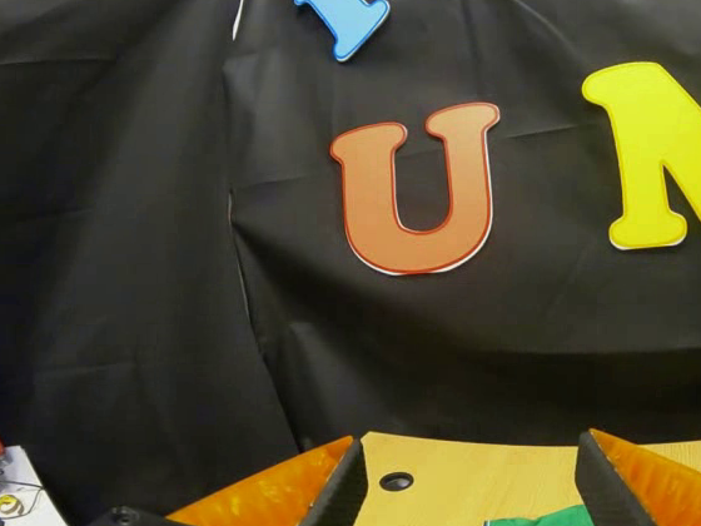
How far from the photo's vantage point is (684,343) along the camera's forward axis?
429 millimetres

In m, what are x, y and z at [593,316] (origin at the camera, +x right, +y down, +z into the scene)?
(0.345, 0.091, 0.495)

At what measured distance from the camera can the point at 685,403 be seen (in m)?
0.44

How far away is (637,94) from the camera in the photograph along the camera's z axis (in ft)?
1.30

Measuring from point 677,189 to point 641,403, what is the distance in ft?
1.28

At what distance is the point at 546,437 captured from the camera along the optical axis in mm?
562

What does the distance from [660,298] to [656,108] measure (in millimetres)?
318

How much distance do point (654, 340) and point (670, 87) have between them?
0.43 metres

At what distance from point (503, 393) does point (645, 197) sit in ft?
1.36

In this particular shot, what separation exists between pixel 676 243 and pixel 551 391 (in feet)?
1.07

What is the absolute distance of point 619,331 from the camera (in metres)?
0.48

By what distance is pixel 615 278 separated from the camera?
474 mm

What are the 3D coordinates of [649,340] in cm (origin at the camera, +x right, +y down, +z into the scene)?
(42.6, 13.5, 45.6)

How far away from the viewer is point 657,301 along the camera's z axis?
1.465 ft

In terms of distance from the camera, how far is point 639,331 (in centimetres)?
46.3

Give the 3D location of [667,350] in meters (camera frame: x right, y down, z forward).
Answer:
(0.457, 0.155, 0.443)

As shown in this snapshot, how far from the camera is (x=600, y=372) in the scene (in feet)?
1.64

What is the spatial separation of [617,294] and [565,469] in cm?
29.9
